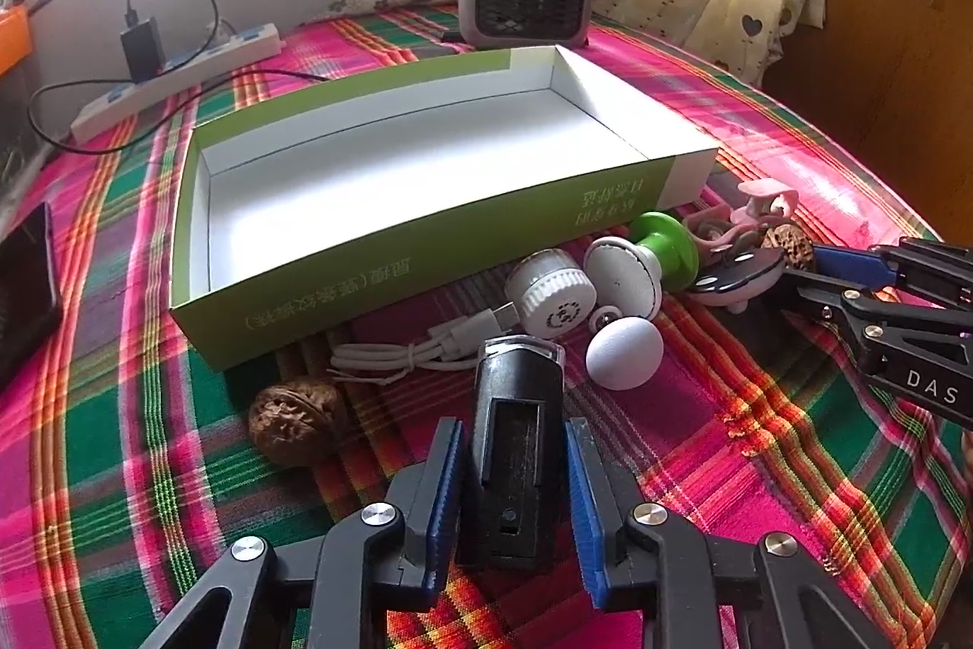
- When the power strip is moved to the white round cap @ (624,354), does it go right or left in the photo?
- right
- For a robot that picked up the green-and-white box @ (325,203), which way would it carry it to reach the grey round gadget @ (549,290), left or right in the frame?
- right
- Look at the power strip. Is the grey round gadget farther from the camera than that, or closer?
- closer
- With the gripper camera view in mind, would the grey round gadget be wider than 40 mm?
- no
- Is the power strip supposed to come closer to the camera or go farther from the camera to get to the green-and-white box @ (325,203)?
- closer
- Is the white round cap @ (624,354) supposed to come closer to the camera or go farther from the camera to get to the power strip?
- farther
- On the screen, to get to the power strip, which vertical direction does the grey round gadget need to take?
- up
